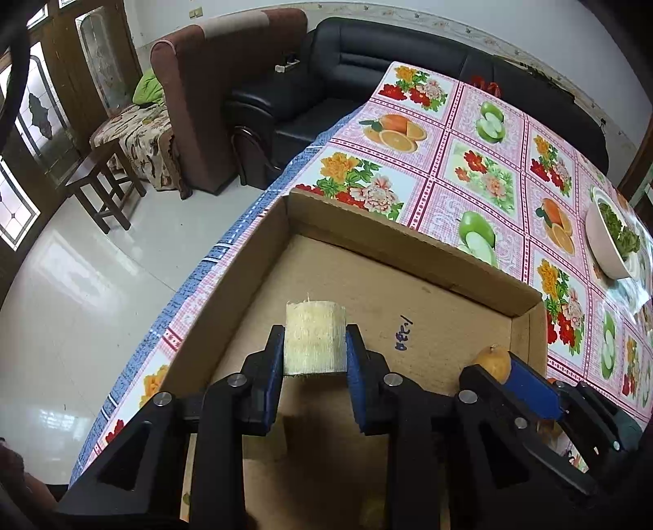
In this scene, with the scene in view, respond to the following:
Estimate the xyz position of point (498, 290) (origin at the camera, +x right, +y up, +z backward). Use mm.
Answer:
(126, -16, -138)

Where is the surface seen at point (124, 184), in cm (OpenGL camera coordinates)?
(-134.3, 58.7, -133.6)

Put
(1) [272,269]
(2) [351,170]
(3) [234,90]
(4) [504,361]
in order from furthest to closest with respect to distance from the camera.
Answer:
1. (3) [234,90]
2. (2) [351,170]
3. (1) [272,269]
4. (4) [504,361]

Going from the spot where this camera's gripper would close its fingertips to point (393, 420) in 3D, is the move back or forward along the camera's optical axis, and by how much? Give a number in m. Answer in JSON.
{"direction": "back", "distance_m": 0.066}

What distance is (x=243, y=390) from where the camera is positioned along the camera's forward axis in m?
0.07

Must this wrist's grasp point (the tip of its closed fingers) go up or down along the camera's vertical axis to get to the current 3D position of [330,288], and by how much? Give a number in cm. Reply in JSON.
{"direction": "up", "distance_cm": 2.1}

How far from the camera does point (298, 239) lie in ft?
0.60

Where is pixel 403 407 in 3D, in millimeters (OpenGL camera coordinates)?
(27, -42, -64)

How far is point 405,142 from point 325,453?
29.8 cm

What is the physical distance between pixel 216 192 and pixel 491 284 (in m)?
1.43

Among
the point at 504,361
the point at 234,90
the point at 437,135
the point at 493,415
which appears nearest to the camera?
the point at 493,415

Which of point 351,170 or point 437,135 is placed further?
point 437,135

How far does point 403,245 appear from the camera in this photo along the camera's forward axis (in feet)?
0.49

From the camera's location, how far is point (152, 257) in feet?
3.67

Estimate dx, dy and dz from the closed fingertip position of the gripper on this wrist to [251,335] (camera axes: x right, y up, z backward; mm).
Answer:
(-38, -7, -16)

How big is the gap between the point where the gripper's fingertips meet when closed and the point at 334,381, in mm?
33

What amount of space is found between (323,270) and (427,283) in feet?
0.24

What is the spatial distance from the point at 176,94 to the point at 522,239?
1.19 meters

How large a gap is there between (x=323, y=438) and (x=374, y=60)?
1428 mm

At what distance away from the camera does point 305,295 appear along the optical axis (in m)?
0.16

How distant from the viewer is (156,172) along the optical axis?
1247mm

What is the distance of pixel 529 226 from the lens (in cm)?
19.8

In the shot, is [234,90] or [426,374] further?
[234,90]

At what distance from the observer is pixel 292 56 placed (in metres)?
1.03

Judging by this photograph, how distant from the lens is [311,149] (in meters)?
0.25

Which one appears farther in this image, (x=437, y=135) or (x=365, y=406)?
(x=437, y=135)

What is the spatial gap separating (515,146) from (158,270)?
136.1cm
